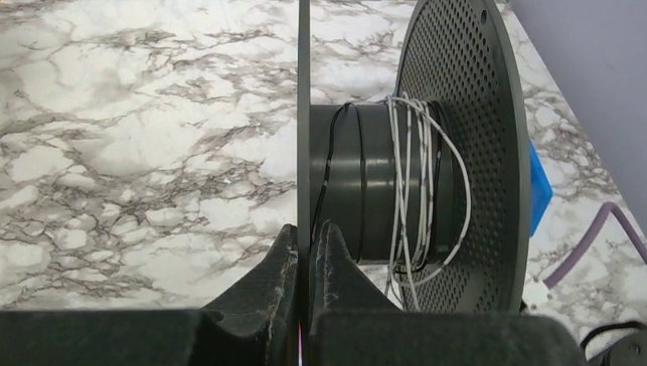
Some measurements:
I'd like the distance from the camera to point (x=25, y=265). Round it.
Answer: 43 cm
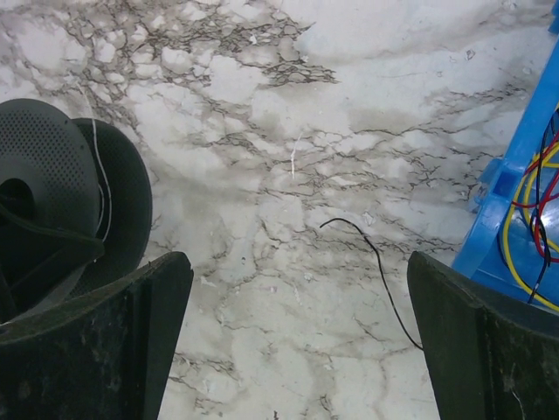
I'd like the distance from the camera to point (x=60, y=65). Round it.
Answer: 44 cm
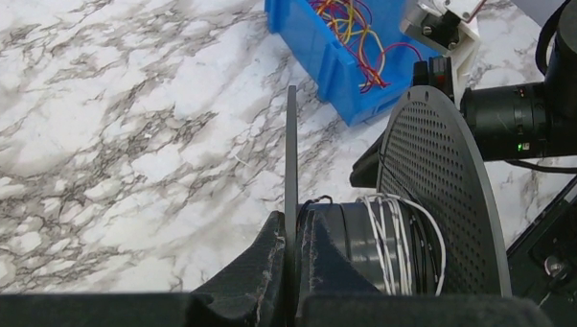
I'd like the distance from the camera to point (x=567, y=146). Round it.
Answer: 28 cm
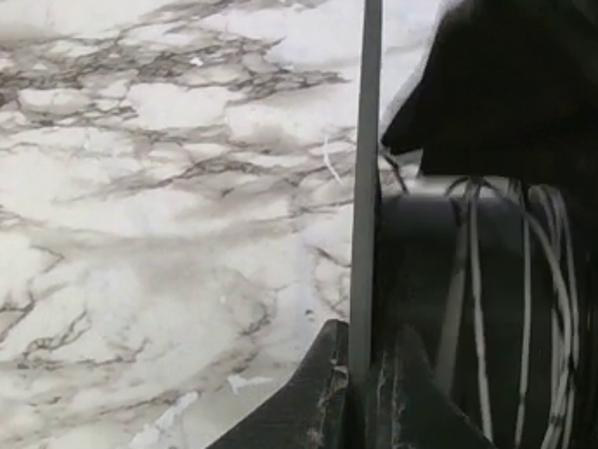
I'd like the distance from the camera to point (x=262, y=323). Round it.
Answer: 34 cm
